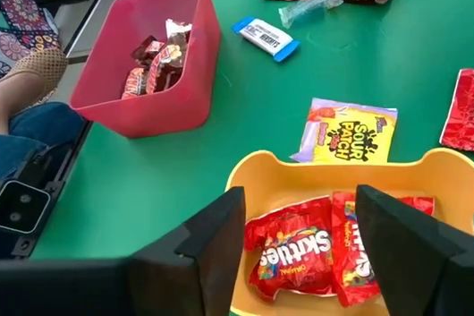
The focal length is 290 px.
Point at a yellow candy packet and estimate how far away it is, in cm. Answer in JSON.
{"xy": [349, 128], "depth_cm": 25.3}
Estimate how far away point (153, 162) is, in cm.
30.3
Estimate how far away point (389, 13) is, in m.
0.319
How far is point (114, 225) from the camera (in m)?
0.278
